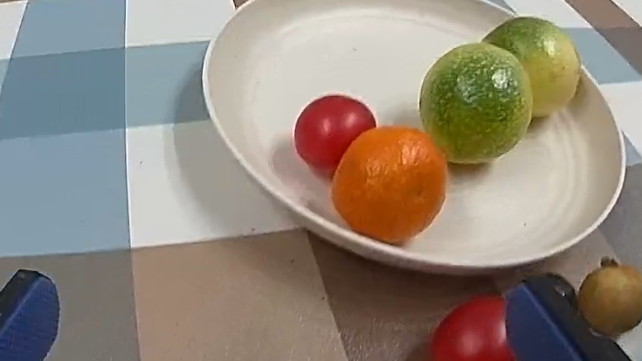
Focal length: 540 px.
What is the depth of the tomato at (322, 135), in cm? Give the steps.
Physical span ≈ 3.5 cm
Edge pixels: (301, 159), (356, 99)
Span in pixels = sqrt((356 - 301)^2 + (159 - 99)^2) = 81 px
Depth = focal length * physical span / span in pixels = 540 * 3.5 / 81 = 23.3 cm
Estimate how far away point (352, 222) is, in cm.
20.4
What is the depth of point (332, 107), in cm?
23.2
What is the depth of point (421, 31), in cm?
33.7
